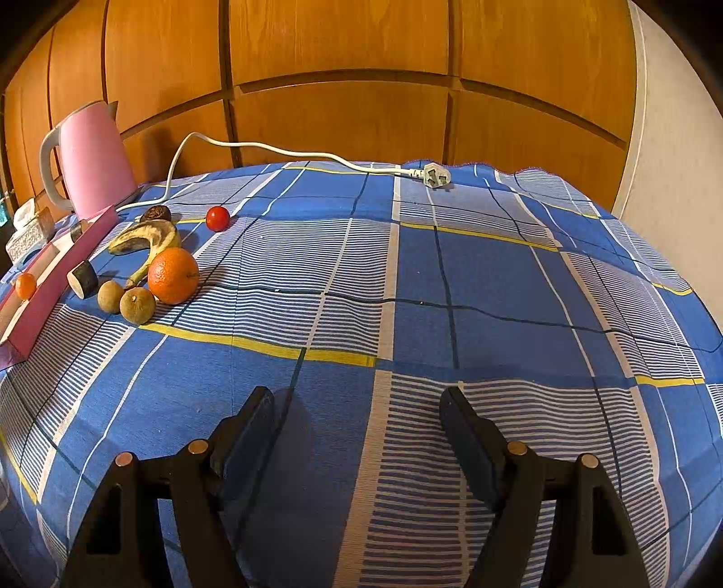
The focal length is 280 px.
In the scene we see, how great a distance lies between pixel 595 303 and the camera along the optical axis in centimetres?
16.5

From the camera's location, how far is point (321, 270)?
0.618 ft

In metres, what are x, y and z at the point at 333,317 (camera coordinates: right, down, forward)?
(-0.013, 0.001, 0.156)

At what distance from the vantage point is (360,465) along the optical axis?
0.095 metres

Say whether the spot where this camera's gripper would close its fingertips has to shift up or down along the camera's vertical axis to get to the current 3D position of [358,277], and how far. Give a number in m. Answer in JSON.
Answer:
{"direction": "up", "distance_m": 0.062}

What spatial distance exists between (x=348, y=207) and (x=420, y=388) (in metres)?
0.205

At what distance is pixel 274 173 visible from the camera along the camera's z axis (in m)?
0.352

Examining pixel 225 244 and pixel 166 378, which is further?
pixel 225 244

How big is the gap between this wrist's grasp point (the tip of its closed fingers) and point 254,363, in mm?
54

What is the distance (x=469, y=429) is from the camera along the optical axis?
0.083 m

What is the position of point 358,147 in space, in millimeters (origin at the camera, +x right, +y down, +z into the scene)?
(3, -281, 403)

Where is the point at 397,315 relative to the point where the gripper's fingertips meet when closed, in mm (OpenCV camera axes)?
(22, -37, 27)

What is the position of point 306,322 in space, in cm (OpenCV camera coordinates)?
(-2.8, 0.4, 15.3)

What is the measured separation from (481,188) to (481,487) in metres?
0.374

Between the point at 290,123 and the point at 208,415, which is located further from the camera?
the point at 290,123

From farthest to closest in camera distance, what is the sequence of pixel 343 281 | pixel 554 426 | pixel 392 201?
pixel 392 201
pixel 343 281
pixel 554 426

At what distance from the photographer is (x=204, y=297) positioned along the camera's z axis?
0.170 m

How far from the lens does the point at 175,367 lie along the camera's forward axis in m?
0.126

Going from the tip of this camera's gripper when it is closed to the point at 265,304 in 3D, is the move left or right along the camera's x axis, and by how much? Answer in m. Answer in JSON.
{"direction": "left", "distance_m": 0.057}

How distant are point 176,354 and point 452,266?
0.192m

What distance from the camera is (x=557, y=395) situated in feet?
0.373

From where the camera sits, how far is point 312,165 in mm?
369

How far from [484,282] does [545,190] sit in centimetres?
33.4

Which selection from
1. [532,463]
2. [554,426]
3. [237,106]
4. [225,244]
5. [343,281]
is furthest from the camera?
[237,106]

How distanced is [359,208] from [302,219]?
58 mm

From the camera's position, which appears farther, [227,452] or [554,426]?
[554,426]

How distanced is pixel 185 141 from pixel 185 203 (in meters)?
0.112
